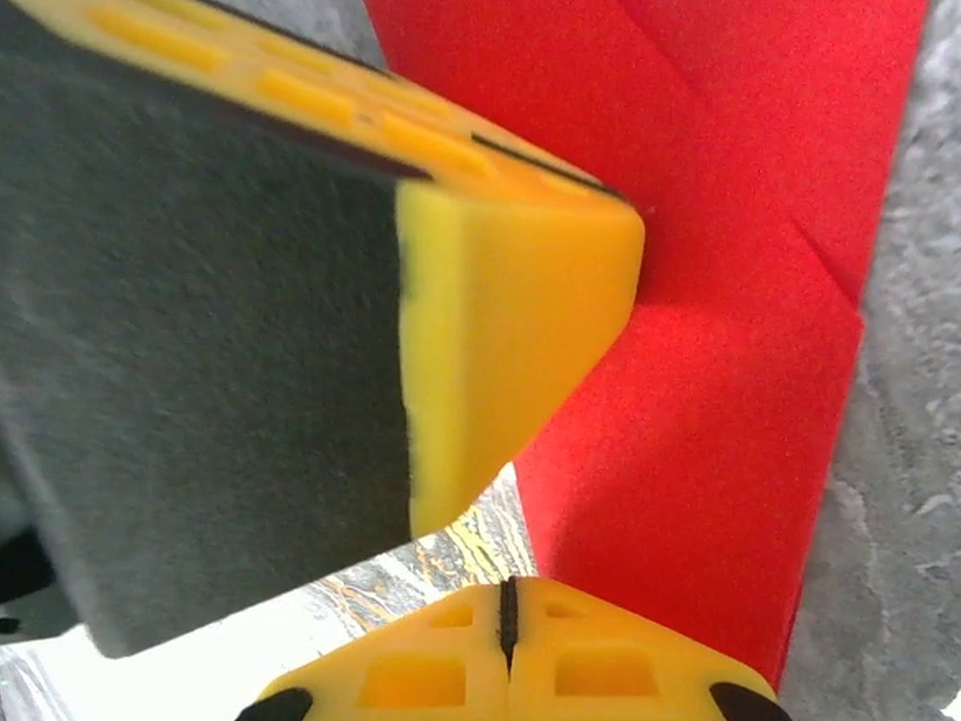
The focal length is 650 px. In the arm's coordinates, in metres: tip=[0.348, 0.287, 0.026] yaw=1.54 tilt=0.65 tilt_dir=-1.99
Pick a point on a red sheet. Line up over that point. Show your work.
Red sheet: pixel (738, 99)
Going straight down, the gripper lands at: (547, 580)
Error right in the image ≈ 0.026 m
Error up in the image ≈ 0.068 m
Image right, in the arm's axes = (cos(yaw), sin(yaw)) = (cos(1.54), sin(1.54)) = (0.031, 1.000)
Image up, in the arm's axes = (-sin(yaw), cos(yaw)) = (-1.000, 0.031)
Move = error right × image right + error up × image up = 0.026 × (0.031, 1.000) + 0.068 × (-1.000, 0.031) = (-0.067, 0.028) m
Goal = tip + move = (0.348, 0.287) + (-0.067, 0.028) = (0.281, 0.315) m
Distance to move = √((-0.067)² + 0.028²) = 0.073 m
Already lined up (within 0.02 m)? 0.073 ≥ 0.02, so no
